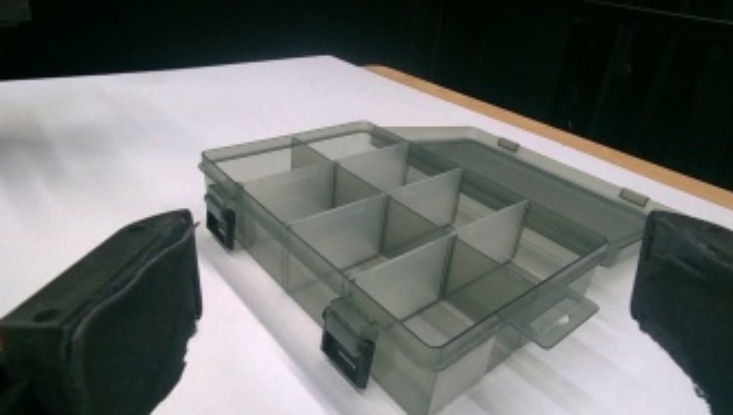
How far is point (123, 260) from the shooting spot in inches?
2.73

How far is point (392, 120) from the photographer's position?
0.496m

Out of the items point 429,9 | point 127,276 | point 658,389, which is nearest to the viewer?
point 127,276

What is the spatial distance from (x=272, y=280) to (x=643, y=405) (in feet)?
0.603

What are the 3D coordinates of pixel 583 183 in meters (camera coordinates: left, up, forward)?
(-0.172, 0.019, 0.379)

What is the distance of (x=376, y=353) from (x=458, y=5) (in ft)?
4.437

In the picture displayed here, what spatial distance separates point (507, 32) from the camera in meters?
1.368

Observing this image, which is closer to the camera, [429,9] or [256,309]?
[256,309]

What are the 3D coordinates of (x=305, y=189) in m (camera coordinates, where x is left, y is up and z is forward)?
(0.036, 0.011, 0.288)

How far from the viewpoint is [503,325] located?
19.1cm

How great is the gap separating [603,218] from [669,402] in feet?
0.490

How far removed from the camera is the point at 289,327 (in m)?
0.229

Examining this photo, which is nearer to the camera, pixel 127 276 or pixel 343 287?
pixel 127 276

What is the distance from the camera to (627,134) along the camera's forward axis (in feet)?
5.175

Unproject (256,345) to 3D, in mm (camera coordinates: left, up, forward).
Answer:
(49, -62, 219)

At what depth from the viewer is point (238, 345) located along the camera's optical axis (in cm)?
21.8

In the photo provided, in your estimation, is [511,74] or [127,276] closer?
[127,276]

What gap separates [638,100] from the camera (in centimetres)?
151.1

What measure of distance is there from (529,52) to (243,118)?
3.782 ft

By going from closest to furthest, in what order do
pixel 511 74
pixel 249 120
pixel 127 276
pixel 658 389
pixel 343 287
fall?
pixel 127 276 < pixel 343 287 < pixel 658 389 < pixel 249 120 < pixel 511 74

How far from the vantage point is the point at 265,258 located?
0.256m

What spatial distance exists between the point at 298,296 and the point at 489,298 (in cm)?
9.1

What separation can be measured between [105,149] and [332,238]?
0.780 feet
